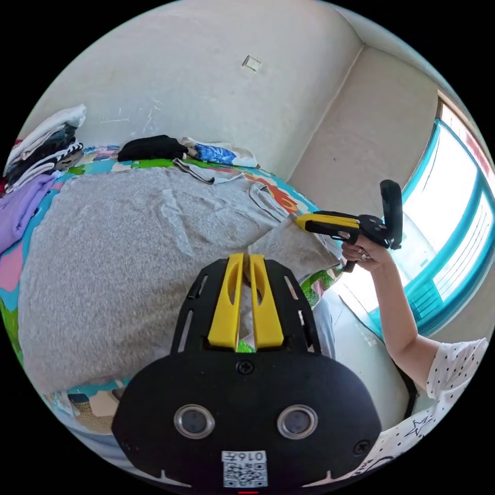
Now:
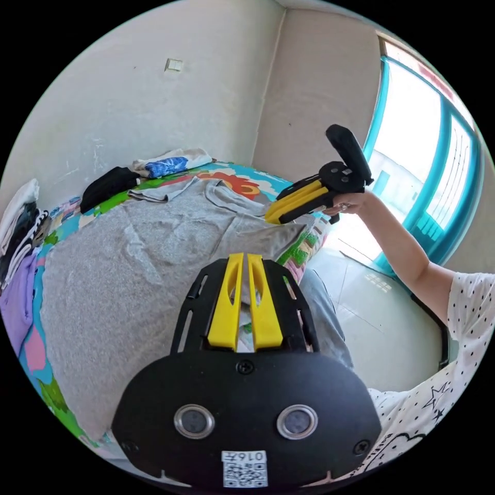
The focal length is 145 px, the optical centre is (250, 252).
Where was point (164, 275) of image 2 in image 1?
[196, 248]
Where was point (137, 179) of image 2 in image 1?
[184, 153]
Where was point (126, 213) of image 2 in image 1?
[167, 177]
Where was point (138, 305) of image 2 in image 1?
[158, 268]
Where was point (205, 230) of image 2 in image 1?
[246, 224]
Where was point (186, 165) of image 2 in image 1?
[233, 161]
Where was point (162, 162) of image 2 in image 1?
[212, 148]
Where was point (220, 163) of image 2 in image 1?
[263, 171]
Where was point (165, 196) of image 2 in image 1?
[212, 178]
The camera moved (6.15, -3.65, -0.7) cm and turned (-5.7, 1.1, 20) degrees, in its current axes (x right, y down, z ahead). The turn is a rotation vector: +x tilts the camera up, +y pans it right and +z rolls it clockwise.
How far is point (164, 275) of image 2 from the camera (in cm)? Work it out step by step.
Same point in image 1: (196, 248)
Lens distortion: too large to triangulate
Depth ≈ 22.6 cm
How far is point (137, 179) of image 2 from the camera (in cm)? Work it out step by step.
Same point in image 1: (184, 153)
Lens distortion: too large to triangulate
Depth ≈ 48.7 cm
